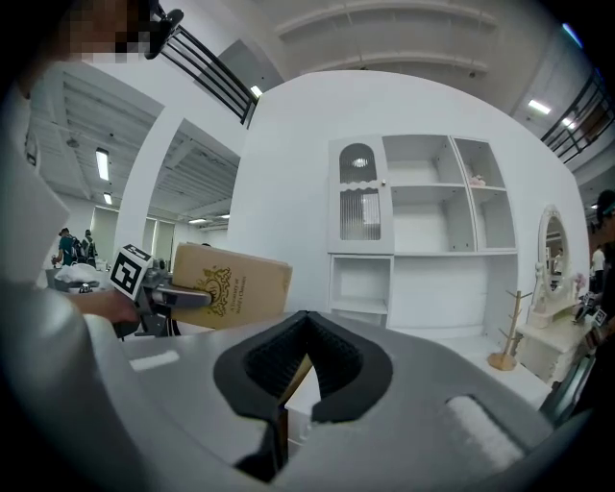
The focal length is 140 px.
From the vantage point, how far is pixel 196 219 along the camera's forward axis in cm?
431.1

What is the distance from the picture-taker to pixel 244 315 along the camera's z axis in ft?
0.820

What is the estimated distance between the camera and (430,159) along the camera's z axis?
669 mm

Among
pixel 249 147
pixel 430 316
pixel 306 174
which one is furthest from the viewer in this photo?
pixel 249 147

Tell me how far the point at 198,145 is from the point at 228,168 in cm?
77.5

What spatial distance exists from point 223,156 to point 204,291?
1.821 m

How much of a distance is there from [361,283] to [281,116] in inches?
69.24

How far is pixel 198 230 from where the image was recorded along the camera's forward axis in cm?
545.7

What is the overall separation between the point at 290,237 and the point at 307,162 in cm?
59.0

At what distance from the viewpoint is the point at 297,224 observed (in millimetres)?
1004

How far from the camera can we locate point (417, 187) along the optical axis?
0.549 meters

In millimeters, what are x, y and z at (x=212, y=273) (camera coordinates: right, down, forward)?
(-168, 53, 228)

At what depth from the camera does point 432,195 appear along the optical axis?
1.917 ft

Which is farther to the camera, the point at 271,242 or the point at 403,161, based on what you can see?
the point at 271,242

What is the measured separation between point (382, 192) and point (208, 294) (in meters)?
0.700

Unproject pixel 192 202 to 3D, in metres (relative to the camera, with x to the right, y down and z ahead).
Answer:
(-3.070, -1.100, 3.198)

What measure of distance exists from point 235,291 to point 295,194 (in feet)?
3.009

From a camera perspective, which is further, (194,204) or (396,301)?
(194,204)

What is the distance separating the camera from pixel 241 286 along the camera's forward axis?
24.7 centimetres

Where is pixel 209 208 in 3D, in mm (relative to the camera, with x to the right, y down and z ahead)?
(-2772, -1005, 3597)

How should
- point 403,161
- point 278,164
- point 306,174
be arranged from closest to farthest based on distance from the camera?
point 403,161 < point 306,174 < point 278,164

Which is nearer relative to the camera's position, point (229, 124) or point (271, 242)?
point (271, 242)

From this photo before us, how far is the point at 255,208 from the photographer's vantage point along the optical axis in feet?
3.959
